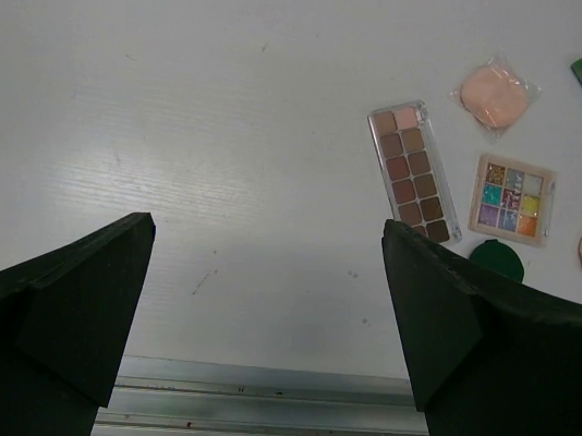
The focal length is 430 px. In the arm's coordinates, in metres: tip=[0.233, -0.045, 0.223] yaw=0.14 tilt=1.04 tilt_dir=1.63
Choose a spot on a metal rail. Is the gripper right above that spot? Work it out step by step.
Metal rail: at (262, 397)
Going straight down, the gripper lands at: (242, 236)
Gap right in the image ~ 0.020 m
Gap up in the image ~ -0.132 m
Image right, in the arm's axes = (cos(yaw), sin(yaw)) = (cos(0.14), sin(0.14)) = (0.990, 0.140)
Image up, in the arm's axes = (-sin(yaw), cos(yaw)) = (-0.140, 0.990)
Move = gap right * image right + gap up * image up = 0.020 * (0.990, 0.140) + (-0.132) * (-0.140, 0.990) = (0.038, -0.128) m
Target = tip + move = (0.233, -0.045) + (0.038, -0.128) = (0.271, -0.173) m
Length of the move = sqrt(0.038**2 + (-0.128)**2) = 0.134 m
Lined up (within 0.02 m)? 0.134 >= 0.02, so no
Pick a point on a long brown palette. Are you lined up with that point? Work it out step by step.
Long brown palette: at (414, 172)
Going straight down, the gripper lands at: (242, 236)
Gap right in the image ~ 0.151 m
Gap up in the image ~ 0.057 m
Image right, in the arm's axes = (cos(yaw), sin(yaw)) = (cos(0.14), sin(0.14)) = (0.990, 0.140)
Image up, in the arm's axes = (-sin(yaw), cos(yaw)) = (-0.140, 0.990)
Move = gap right * image right + gap up * image up = 0.151 * (0.990, 0.140) + 0.057 * (-0.140, 0.990) = (0.142, 0.078) m
Target = tip + move = (0.233, -0.045) + (0.142, 0.078) = (0.375, 0.033) m
Length of the move = sqrt(0.142**2 + 0.078**2) = 0.162 m
Lined up (within 0.02 m)? 0.162 >= 0.02, so no
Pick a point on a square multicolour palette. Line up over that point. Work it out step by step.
Square multicolour palette: at (512, 200)
Going straight down, the gripper lands at: (242, 236)
Gap right in the image ~ 0.245 m
Gap up in the image ~ 0.034 m
Image right, in the arm's axes = (cos(yaw), sin(yaw)) = (cos(0.14), sin(0.14)) = (0.990, 0.140)
Image up, in the arm's axes = (-sin(yaw), cos(yaw)) = (-0.140, 0.990)
Move = gap right * image right + gap up * image up = 0.245 * (0.990, 0.140) + 0.034 * (-0.140, 0.990) = (0.238, 0.068) m
Target = tip + move = (0.233, -0.045) + (0.238, 0.068) = (0.471, 0.023) m
Length of the move = sqrt(0.238**2 + 0.068**2) = 0.248 m
Lined up to begin with (within 0.02 m)? 0.248 >= 0.02, so no
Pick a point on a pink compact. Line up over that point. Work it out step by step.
Pink compact: at (494, 96)
Going straight down, the gripper lands at: (242, 236)
Gap right in the image ~ 0.226 m
Gap up in the image ~ 0.128 m
Image right, in the arm's axes = (cos(yaw), sin(yaw)) = (cos(0.14), sin(0.14)) = (0.990, 0.140)
Image up, in the arm's axes = (-sin(yaw), cos(yaw)) = (-0.140, 0.990)
Move = gap right * image right + gap up * image up = 0.226 * (0.990, 0.140) + 0.128 * (-0.140, 0.990) = (0.206, 0.158) m
Target = tip + move = (0.233, -0.045) + (0.206, 0.158) = (0.439, 0.113) m
Length of the move = sqrt(0.206**2 + 0.158**2) = 0.260 m
Lined up to begin with (within 0.02 m)? 0.260 >= 0.02, so no
